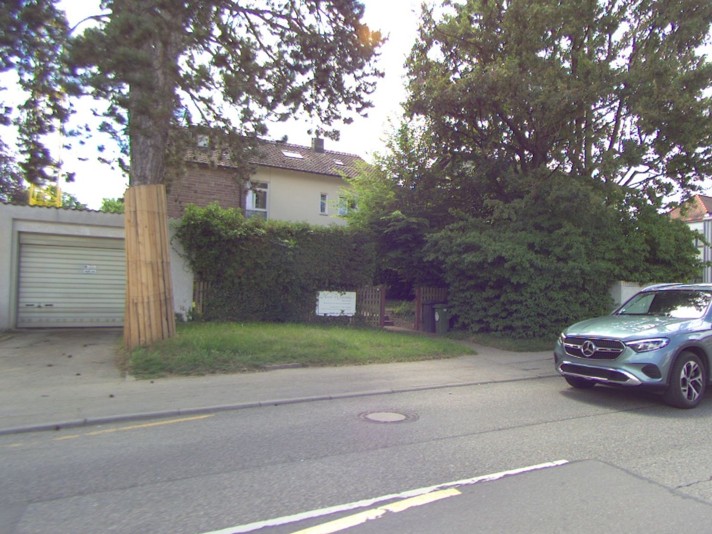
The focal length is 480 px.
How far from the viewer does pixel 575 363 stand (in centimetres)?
688

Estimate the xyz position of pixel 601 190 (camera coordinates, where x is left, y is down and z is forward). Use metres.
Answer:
(-6.57, -1.97, 12.34)

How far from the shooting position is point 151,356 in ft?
28.1

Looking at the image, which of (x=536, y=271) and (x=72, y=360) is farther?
(x=536, y=271)

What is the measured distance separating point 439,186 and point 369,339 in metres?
6.57

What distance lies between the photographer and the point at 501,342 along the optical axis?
37.4 feet

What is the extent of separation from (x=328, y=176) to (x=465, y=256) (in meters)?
17.2

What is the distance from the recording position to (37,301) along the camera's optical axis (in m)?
13.0

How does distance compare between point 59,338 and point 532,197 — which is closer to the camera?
point 59,338

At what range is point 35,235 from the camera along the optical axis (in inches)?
508

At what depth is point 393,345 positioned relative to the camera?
33.1 ft

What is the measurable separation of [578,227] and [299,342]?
775 centimetres

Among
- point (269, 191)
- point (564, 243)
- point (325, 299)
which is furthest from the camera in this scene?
point (269, 191)

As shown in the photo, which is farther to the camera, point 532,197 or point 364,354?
point 532,197

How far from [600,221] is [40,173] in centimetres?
1479

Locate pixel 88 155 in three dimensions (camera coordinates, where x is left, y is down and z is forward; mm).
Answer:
(6648, -2650, 12427)

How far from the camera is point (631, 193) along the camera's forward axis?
14407 mm

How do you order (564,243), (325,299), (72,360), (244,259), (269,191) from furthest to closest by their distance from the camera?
(269,191) → (325,299) → (244,259) → (564,243) → (72,360)

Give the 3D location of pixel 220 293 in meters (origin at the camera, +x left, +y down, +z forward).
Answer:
(3.91, 0.73, 14.11)

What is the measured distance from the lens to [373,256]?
649 inches

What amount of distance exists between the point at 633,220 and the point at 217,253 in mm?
11277

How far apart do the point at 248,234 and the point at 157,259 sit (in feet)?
13.6

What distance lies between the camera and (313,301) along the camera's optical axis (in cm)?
1488
